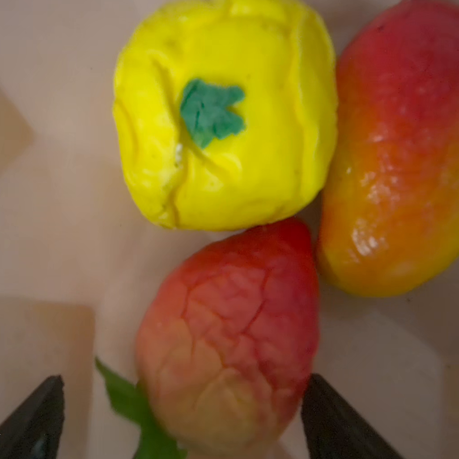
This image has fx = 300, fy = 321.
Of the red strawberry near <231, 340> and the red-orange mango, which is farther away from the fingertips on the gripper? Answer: The red-orange mango.
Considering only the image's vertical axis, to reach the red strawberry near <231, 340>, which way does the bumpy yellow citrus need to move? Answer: Down.
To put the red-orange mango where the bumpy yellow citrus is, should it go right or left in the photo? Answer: Left.
